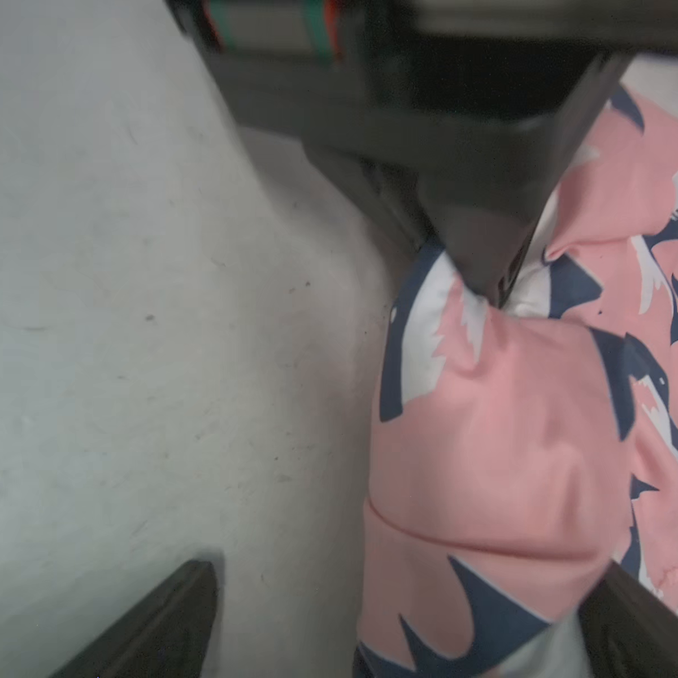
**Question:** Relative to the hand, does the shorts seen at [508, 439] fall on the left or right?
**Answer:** Right

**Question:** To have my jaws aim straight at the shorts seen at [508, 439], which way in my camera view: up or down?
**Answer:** Up

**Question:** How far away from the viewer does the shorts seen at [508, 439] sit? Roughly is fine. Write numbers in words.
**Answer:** Eight centimetres

